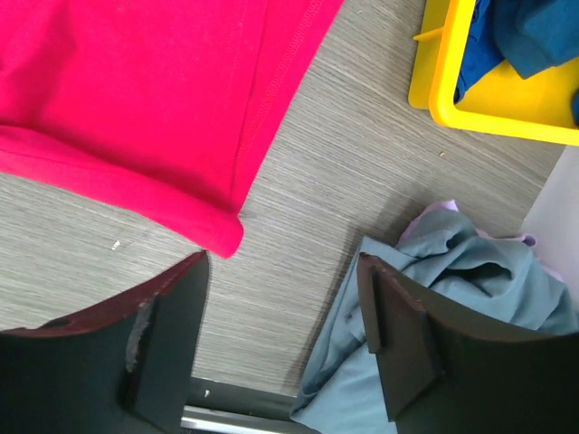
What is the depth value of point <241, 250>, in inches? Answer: 11.4
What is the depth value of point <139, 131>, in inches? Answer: 9.6
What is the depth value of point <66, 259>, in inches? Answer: 10.1
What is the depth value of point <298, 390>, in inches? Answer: 13.7
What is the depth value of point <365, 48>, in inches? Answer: 10.7
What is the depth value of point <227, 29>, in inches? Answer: 9.5
